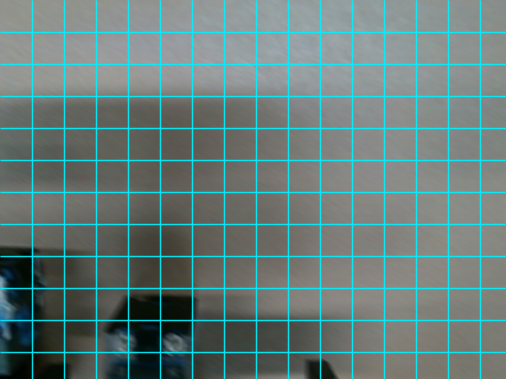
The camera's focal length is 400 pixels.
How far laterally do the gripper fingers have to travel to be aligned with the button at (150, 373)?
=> left by 0.5 inches
